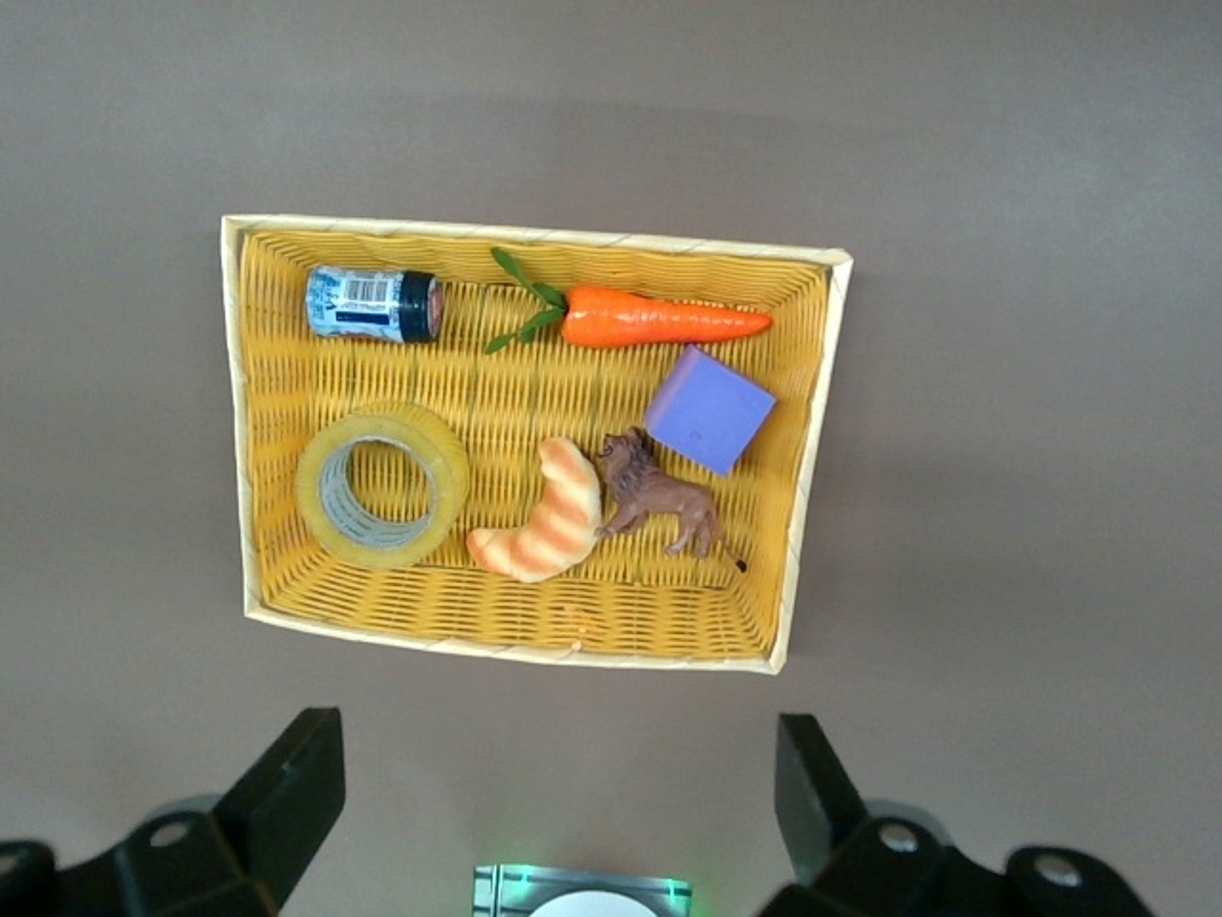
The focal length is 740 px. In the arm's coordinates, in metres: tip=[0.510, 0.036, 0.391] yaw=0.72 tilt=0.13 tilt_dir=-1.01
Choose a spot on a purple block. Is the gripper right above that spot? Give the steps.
Purple block: pixel (707, 411)
Where the gripper would land: (606, 414)
Gap right in the image ≈ 0.067 m
Gap up in the image ≈ 0.013 m
Image right, in the arm's axes = (cos(yaw), sin(yaw)) = (cos(0.72), sin(0.72)) = (0.752, 0.659)
Image up, in the arm's axes = (-sin(yaw), cos(yaw)) = (-0.659, 0.752)
Move = gap right × image right + gap up × image up = 0.067 × (0.752, 0.659) + 0.013 × (-0.659, 0.752) = (0.042, 0.054) m
Goal = tip + move = (0.510, 0.036) + (0.042, 0.054) = (0.552, 0.090) m
Length of the move = √(0.042² + 0.054²) = 0.068 m
Lined up (within 0.02 m)? 0.068 ≥ 0.02, so no
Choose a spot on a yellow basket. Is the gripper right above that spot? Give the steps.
Yellow basket: pixel (634, 606)
Where the gripper would land: (606, 414)
Gap right in the image ≈ 0.021 m
Gap up in the image ≈ -0.142 m
Image right, in the arm's axes = (cos(yaw), sin(yaw)) = (cos(0.72), sin(0.72)) = (0.752, 0.659)
Image up, in the arm's axes = (-sin(yaw), cos(yaw)) = (-0.659, 0.752)
Move = gap right × image right + gap up × image up = 0.021 × (0.752, 0.659) + (-0.142) × (-0.659, 0.752) = (0.109, -0.093) m
Goal = tip + move = (0.510, 0.036) + (0.109, -0.093) = (0.619, -0.057) m
Length of the move = √(0.109² + (-0.093)²) = 0.143 m
Lined up (within 0.02 m)? 0.143 ≥ 0.02, so no
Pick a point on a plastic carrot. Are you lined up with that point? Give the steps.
Plastic carrot: pixel (596, 316)
Where the gripper would land: (606, 414)
Gap right in the image ≈ -0.004 m
Gap up in the image ≈ 0.073 m
Image right, in the arm's axes = (cos(yaw), sin(yaw)) = (cos(0.72), sin(0.72)) = (0.752, 0.659)
Image up, in the arm's axes = (-sin(yaw), cos(yaw)) = (-0.659, 0.752)
Move = gap right × image right + gap up × image up = -0.004 × (0.752, 0.659) + 0.073 × (-0.659, 0.752) = (-0.051, 0.052) m
Goal = tip + move = (0.510, 0.036) + (-0.051, 0.052) = (0.459, 0.088) m
Length of the move = √((-0.051)² + 0.052²) = 0.073 m
Lined up (within 0.02 m)? 0.073 ≥ 0.02, so no
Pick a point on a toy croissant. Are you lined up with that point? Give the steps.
Toy croissant: pixel (558, 535)
Where the gripper would land: (606, 414)
Gap right in the image ≈ -0.034 m
Gap up in the image ≈ -0.083 m
Image right, in the arm's axes = (cos(yaw), sin(yaw)) = (cos(0.72), sin(0.72)) = (0.752, 0.659)
Image up, in the arm's axes = (-sin(yaw), cos(yaw)) = (-0.659, 0.752)
Move = gap right × image right + gap up × image up = -0.034 × (0.752, 0.659) + (-0.083) × (-0.659, 0.752) = (0.029, -0.085) m
Goal = tip + move = (0.510, 0.036) + (0.029, -0.085) = (0.539, -0.049) m
Length of the move = √(0.029² + (-0.085)²) = 0.090 m
Lined up (within 0.02 m)? 0.090 ≥ 0.02, so no
